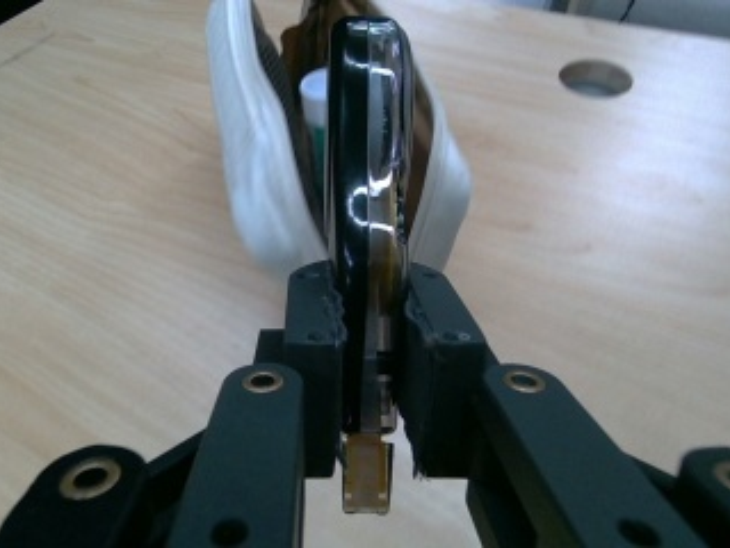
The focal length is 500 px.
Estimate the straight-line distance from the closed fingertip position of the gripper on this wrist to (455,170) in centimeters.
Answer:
8.2

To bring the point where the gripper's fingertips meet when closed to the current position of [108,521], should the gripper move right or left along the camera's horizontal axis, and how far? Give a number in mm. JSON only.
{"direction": "left", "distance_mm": 25}

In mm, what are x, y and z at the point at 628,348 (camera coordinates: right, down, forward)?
(123, 35, 243)

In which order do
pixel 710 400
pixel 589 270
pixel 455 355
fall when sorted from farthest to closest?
pixel 589 270
pixel 710 400
pixel 455 355

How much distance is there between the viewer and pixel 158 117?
1.209 ft

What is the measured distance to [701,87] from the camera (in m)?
0.362

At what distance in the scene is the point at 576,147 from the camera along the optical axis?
0.330 m

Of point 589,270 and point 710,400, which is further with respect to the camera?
point 589,270

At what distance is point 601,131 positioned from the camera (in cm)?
33.9

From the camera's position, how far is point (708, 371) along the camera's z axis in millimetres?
236

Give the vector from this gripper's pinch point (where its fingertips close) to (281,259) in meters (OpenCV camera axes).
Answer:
(-0.029, -0.012, 0.062)

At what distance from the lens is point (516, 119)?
34.9 centimetres

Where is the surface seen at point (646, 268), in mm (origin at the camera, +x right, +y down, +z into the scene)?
(146, -3, 271)

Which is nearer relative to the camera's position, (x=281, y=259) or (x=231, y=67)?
(x=281, y=259)

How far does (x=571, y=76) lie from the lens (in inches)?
15.17

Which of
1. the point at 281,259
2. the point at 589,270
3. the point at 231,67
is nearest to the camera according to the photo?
the point at 281,259

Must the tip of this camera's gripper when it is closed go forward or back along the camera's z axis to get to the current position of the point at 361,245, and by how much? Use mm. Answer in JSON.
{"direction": "back", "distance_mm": 30}

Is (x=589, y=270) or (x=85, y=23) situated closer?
(x=589, y=270)

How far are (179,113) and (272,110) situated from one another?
23.3 centimetres

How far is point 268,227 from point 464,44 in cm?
31.6

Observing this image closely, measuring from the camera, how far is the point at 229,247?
0.287 metres

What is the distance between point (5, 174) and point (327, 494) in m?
0.321

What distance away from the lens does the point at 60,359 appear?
24.5 centimetres

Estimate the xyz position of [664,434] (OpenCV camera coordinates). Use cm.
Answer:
(12.5, 6.8, 21.9)

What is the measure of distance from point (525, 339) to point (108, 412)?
20.4 centimetres

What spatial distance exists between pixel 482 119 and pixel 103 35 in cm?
36.7

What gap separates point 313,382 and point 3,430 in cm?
23.2
